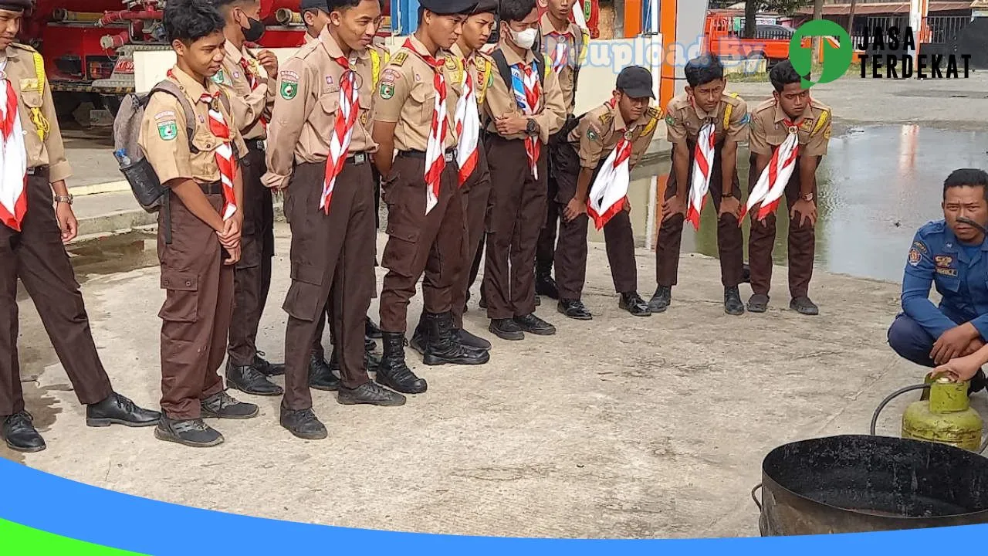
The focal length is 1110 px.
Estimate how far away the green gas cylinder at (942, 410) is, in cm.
370.3
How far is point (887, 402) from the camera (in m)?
3.531
